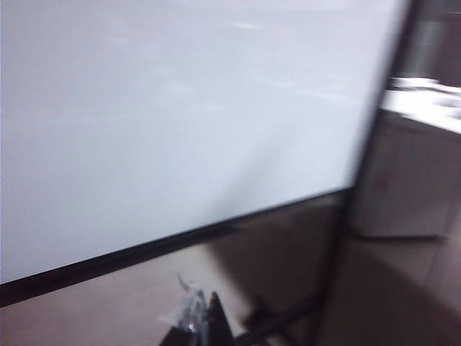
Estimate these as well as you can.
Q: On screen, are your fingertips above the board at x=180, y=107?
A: no
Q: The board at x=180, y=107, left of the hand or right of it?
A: left
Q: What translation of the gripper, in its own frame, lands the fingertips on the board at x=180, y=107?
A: left: 7.1 cm / down: 5.8 cm / forward: 36.9 cm
